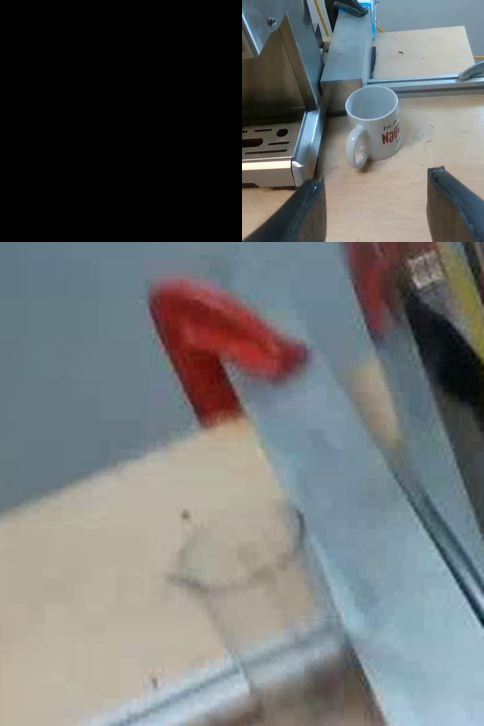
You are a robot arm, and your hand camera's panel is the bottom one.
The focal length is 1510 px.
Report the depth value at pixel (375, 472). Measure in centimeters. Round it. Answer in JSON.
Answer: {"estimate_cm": 71}
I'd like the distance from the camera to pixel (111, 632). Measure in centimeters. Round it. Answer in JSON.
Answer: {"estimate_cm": 78}
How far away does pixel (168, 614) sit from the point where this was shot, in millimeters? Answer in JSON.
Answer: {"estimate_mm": 776}
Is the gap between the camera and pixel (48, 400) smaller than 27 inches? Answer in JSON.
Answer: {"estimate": false}
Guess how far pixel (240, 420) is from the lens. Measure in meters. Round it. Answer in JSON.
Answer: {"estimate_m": 0.90}
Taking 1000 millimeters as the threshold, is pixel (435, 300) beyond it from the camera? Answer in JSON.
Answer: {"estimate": false}
